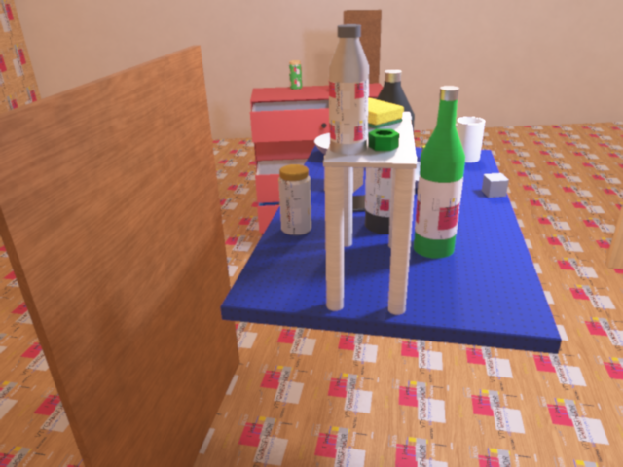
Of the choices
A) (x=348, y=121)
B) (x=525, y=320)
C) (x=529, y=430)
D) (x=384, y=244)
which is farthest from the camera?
(x=529, y=430)

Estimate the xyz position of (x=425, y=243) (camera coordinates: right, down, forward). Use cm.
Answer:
(21.0, 1.9, 91.5)

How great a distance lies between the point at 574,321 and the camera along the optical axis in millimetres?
2230

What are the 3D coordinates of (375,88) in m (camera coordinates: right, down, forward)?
(0.359, -0.819, 2.807)

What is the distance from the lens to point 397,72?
889 millimetres

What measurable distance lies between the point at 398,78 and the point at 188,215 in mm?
808

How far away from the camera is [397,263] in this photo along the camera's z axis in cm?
73.3

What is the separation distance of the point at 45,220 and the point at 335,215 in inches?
21.14

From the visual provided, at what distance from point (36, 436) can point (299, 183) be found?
1479 millimetres

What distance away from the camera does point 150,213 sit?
4.103 feet

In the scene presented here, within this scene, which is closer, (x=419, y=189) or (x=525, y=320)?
(x=525, y=320)

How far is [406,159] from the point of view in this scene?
660 millimetres

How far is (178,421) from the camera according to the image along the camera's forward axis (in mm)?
1499

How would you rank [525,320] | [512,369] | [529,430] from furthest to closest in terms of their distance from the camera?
1. [512,369]
2. [529,430]
3. [525,320]

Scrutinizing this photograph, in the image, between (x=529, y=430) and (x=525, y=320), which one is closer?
(x=525, y=320)

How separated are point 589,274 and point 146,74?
2.351 meters

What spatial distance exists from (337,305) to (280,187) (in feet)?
0.965

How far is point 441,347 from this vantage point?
210.2 centimetres

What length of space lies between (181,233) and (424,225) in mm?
787

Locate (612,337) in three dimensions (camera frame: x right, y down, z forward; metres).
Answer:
(1.288, 0.443, 2.131)

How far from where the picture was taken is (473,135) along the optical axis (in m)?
1.324

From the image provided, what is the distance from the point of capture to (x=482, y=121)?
1.344m
